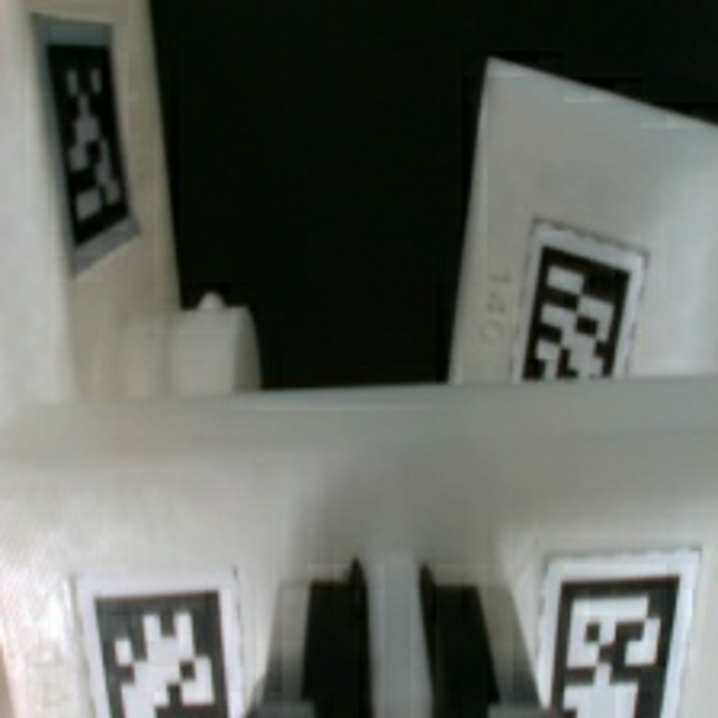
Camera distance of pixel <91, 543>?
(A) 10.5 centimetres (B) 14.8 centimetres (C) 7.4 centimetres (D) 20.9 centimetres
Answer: C
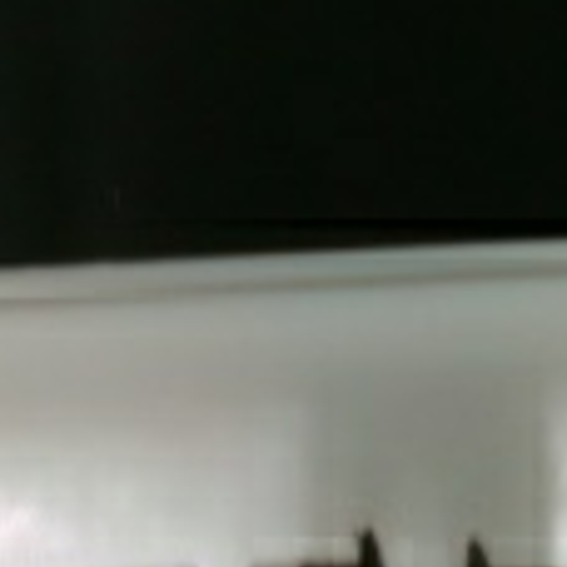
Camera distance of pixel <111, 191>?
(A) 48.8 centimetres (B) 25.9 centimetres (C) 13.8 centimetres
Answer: C
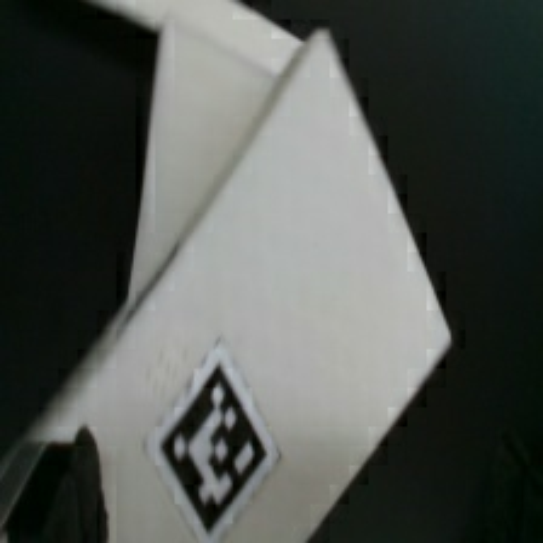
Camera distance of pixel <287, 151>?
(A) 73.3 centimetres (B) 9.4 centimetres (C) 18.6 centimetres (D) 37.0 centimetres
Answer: B
